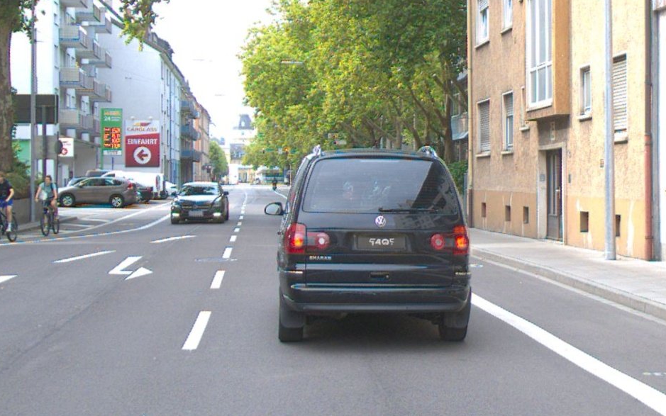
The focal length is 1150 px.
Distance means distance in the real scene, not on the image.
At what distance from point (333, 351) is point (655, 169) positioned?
9.94 metres

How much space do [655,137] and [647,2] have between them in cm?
214

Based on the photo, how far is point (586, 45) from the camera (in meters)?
22.0

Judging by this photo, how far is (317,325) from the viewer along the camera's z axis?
33.7 feet

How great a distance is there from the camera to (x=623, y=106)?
20053 mm

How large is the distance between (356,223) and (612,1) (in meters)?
12.5

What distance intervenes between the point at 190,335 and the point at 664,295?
570 centimetres

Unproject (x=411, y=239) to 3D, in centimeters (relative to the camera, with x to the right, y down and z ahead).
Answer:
(66, 25, 951)

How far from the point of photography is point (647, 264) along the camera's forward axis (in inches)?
683

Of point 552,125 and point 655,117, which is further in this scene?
point 552,125

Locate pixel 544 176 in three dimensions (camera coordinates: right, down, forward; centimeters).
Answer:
(475, -67, 2546)

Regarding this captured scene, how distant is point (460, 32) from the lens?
40069 mm

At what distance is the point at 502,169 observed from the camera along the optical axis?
2963 cm

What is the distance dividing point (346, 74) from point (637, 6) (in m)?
41.5

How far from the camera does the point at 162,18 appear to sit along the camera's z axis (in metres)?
54.3

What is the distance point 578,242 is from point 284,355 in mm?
13962

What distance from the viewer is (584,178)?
2230cm

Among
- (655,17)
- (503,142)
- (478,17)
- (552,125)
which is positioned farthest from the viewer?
(478,17)

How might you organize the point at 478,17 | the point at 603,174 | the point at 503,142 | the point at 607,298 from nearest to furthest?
the point at 607,298 < the point at 603,174 < the point at 503,142 < the point at 478,17

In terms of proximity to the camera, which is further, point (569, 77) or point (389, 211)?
point (569, 77)

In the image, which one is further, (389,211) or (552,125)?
(552,125)

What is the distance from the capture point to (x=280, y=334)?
1117 cm

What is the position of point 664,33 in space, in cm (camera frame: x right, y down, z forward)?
(534, -268, 1800)
